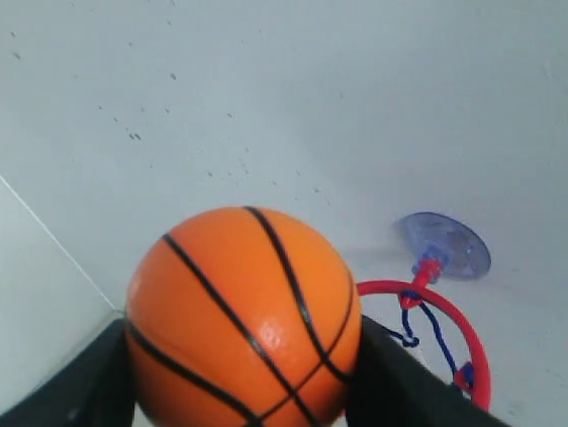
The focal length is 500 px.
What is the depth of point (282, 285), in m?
0.096
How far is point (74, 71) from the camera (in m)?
0.352
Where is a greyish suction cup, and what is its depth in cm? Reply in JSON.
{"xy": [446, 245], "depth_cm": 21.7}
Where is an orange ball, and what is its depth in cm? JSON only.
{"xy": [243, 333], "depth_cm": 9.2}
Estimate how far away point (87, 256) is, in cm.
73.1
